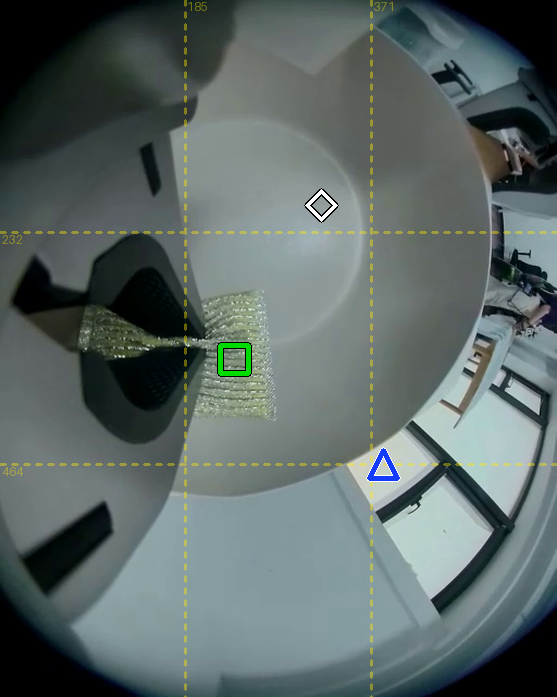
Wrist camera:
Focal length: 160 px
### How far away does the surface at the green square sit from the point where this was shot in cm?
11.6

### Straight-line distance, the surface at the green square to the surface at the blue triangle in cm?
172.3

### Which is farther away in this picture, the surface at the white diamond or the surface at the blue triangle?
surface at the blue triangle

